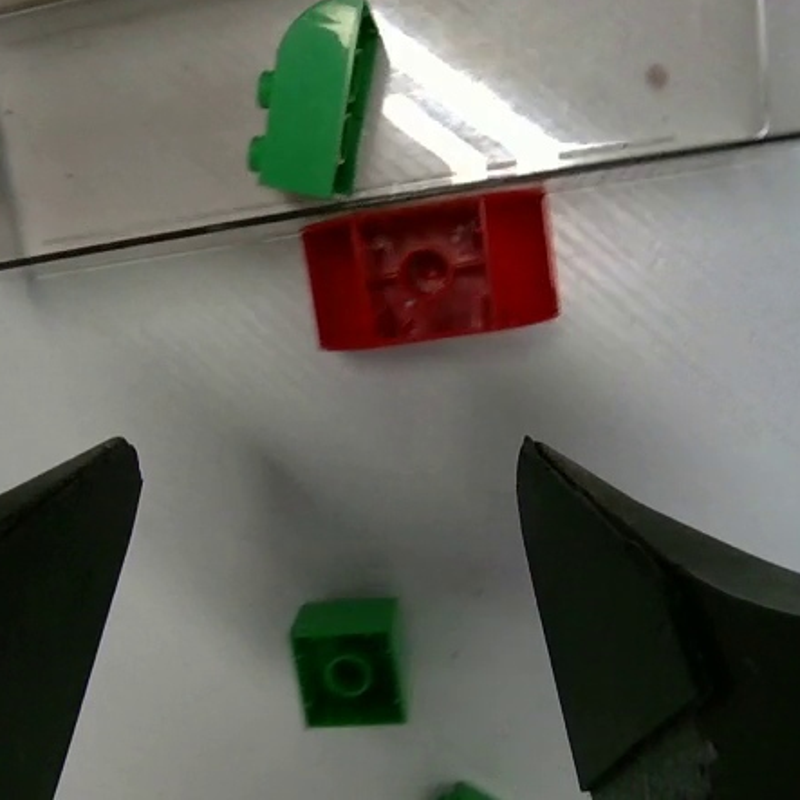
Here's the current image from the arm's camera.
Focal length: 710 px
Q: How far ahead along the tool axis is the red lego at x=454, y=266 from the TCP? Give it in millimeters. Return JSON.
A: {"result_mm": 44}
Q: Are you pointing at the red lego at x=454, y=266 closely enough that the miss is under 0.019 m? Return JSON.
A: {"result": false}
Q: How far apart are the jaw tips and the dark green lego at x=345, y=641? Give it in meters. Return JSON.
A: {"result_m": 0.086}
